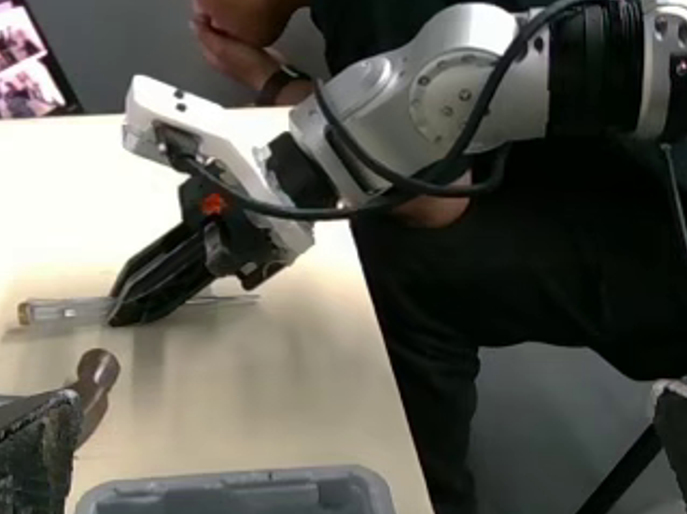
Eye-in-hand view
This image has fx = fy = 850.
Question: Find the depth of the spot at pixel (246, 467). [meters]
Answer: About 0.344 meters.

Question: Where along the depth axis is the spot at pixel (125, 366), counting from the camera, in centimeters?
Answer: About 40.8 centimeters.

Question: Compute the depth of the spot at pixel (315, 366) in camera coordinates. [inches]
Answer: About 16.0 inches.

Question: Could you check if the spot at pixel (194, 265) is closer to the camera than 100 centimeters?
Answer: Yes.

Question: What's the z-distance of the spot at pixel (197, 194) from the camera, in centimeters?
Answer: About 41.4 centimeters.

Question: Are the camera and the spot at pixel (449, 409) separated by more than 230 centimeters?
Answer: No.

